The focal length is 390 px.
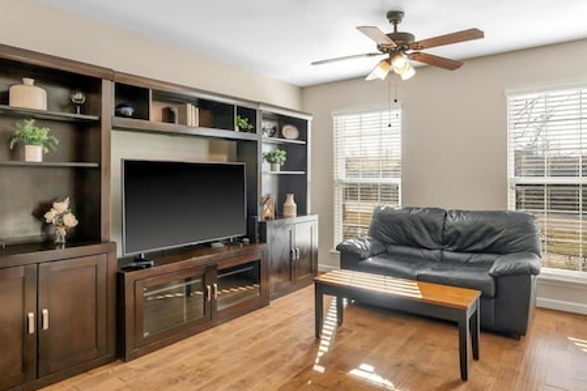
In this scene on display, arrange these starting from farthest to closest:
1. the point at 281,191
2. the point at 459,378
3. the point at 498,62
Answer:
the point at 281,191, the point at 498,62, the point at 459,378

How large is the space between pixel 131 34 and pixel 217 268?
229 centimetres

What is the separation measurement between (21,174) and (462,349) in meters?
3.31

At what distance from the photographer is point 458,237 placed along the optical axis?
412cm

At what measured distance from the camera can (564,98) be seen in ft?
12.5

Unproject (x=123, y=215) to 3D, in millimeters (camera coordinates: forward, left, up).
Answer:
(3132, 1331, -149)

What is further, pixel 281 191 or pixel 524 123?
pixel 281 191

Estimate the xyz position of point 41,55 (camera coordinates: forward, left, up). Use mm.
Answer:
(2643, 1690, 943)

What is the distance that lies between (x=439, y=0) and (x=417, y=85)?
1.88 metres

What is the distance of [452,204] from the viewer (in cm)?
453

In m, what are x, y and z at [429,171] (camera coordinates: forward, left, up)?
(4.67, -1.65, 0.29)

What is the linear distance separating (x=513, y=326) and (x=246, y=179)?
2.88 m

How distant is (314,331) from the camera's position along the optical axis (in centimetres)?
352

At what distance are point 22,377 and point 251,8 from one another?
2.99 meters

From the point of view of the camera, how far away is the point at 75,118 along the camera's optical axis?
9.52 feet

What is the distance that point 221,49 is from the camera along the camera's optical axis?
13.2 ft

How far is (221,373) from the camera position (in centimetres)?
281

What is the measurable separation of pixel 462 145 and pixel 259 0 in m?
2.82

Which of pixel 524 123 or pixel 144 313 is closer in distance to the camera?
pixel 144 313

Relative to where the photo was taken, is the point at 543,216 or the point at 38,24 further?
the point at 543,216

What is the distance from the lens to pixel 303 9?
3.05 m

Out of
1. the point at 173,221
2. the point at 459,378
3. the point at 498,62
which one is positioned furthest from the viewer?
the point at 498,62

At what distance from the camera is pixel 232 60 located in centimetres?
443
